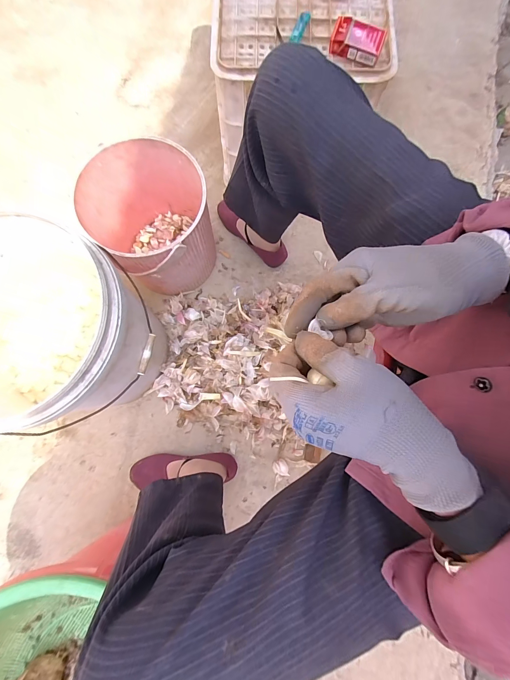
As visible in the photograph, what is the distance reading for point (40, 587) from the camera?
1.127 ft

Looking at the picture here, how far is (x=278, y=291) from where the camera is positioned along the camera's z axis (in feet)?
2.46

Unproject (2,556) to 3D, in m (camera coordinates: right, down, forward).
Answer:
(-0.576, 0.494, 0.664)

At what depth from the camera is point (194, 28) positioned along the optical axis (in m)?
0.92

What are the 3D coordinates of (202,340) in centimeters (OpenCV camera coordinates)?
(-12.7, 0.2, 70.1)

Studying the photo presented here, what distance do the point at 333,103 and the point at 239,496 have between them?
723mm

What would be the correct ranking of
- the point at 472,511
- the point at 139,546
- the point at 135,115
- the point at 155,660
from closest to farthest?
the point at 472,511 < the point at 155,660 < the point at 139,546 < the point at 135,115

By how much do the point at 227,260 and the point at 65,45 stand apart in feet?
2.81

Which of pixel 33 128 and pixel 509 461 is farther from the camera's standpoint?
pixel 33 128

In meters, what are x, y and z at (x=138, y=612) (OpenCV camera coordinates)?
(-0.091, 0.214, 0.229)

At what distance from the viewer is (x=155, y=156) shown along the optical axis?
1.947 ft

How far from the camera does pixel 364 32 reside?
513mm

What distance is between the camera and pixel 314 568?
0.822 ft

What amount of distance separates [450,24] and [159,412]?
1.47m

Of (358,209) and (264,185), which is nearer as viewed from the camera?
(358,209)

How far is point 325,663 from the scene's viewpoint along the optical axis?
9.00 inches

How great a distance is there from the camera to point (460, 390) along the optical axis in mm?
253

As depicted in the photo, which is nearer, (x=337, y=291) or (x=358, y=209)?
(x=337, y=291)

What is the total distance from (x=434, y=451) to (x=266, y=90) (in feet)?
1.19

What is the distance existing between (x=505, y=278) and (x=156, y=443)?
70.8cm

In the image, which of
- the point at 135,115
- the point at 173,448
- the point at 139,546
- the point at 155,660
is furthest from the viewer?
the point at 135,115

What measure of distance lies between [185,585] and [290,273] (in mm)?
675

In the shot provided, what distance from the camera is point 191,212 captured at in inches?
30.11
